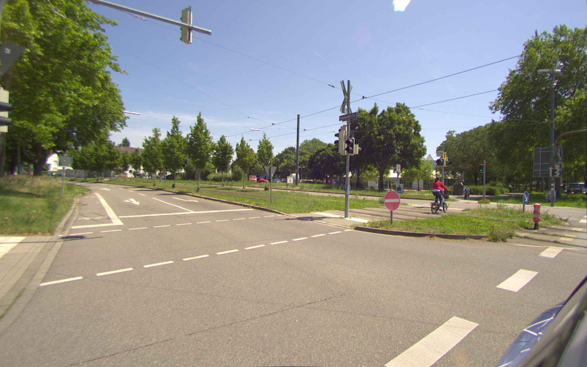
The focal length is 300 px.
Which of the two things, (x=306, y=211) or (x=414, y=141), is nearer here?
(x=306, y=211)

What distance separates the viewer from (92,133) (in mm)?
43276

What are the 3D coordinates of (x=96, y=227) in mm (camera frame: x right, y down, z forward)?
(-5838, 1371, 9187)

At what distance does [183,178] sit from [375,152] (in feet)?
163

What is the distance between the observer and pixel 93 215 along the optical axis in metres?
12.0

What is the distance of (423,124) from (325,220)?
3906 centimetres

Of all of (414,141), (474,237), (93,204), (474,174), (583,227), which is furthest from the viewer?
(474,174)

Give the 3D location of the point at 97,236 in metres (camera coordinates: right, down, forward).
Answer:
(-4.91, 1.39, 7.75)

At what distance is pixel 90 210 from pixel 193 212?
17.2 ft

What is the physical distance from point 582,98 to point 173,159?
39.1 metres

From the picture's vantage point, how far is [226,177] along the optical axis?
64.7 m

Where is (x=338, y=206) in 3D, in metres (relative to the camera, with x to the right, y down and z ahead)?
(2.66, 1.37, 16.43)

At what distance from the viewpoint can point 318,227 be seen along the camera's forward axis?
9483 millimetres

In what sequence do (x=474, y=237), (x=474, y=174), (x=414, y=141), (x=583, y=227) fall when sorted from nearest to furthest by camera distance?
1. (x=474, y=237)
2. (x=583, y=227)
3. (x=414, y=141)
4. (x=474, y=174)

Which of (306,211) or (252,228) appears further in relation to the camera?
(306,211)

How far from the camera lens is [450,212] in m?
14.7

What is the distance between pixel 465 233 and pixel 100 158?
201 feet

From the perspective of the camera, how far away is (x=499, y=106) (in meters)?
37.6

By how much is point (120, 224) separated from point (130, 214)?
3.24 metres

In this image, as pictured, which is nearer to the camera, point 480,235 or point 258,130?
point 480,235

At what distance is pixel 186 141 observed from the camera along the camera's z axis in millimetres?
26326

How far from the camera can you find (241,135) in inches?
1567

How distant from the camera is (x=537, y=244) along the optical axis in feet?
23.8
